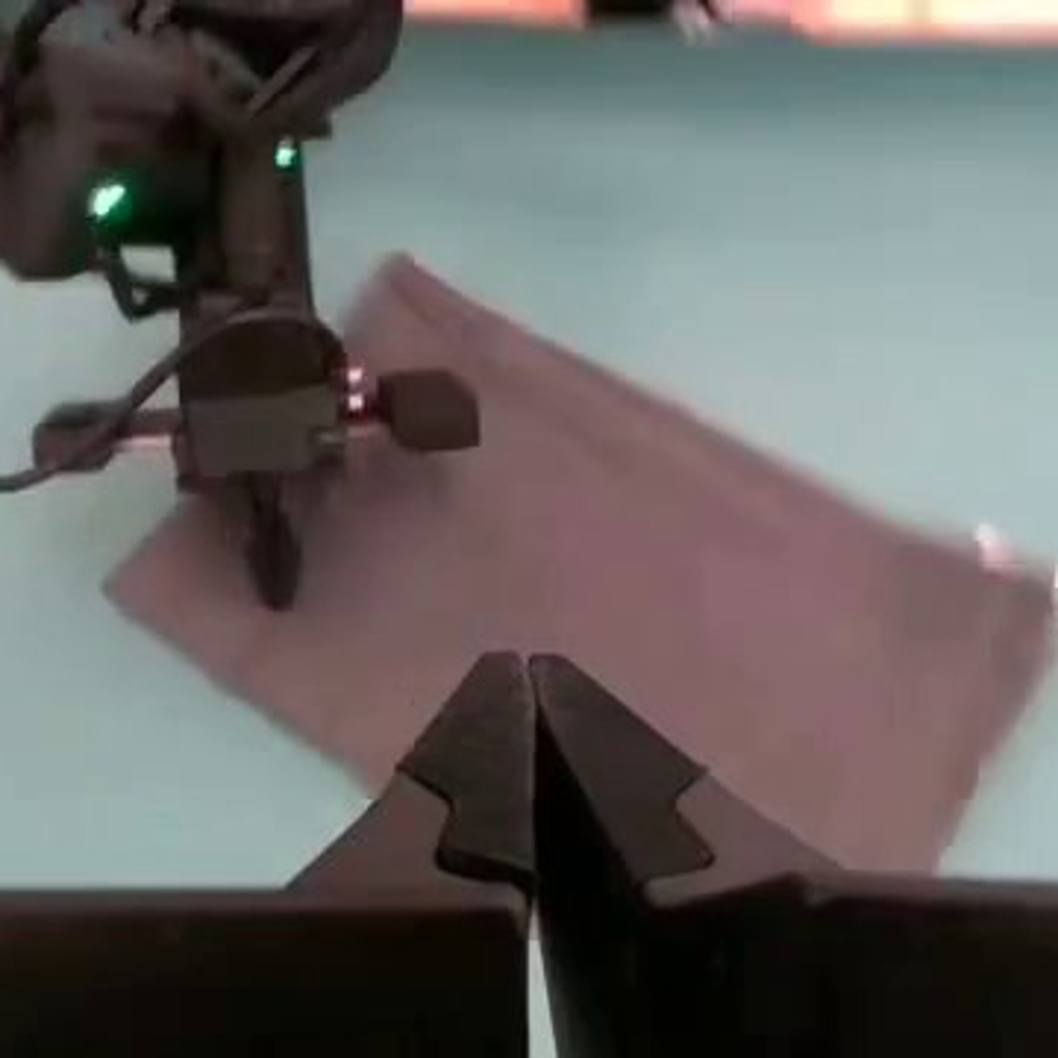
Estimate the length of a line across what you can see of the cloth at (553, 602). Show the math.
Physical size ≈ 32.8 cm
Edge pixels: (330, 491), (961, 806)
Size in pixels = √((961 − 330)² + (806 − 491)²) = 705 px
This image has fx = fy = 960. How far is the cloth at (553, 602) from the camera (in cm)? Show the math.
Depth = focal length × physical size ÷ size in pixels = 960 × 32.8 ÷ 705 = 44.7 cm
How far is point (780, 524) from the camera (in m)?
0.47
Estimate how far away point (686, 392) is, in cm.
50.7
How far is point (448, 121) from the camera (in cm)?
60.3
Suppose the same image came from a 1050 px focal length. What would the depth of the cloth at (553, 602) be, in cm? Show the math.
Depth = focal length × physical size ÷ size in pixels = 1050 × 32.8 ÷ 705 = 48.9 cm
